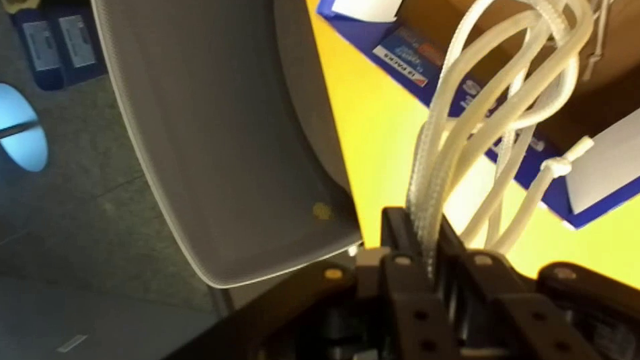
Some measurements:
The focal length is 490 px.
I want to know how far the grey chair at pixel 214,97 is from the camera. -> Around 0.711 meters.
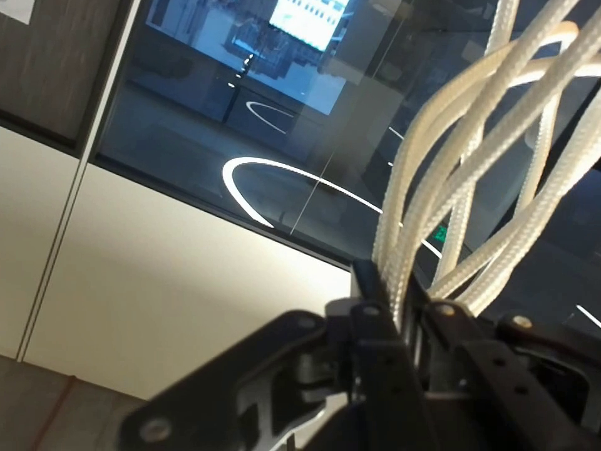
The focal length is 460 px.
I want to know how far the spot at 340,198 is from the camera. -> Around 2.675 meters.
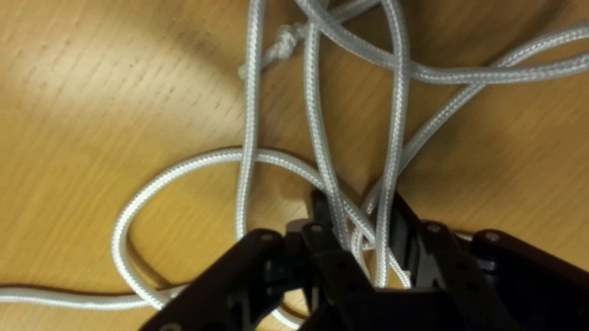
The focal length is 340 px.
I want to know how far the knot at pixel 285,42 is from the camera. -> Around 0.137 meters.
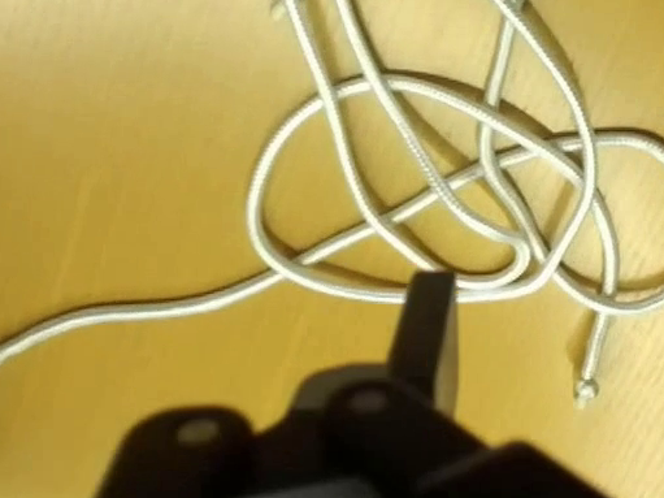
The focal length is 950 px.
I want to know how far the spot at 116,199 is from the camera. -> Around 0.437 meters.
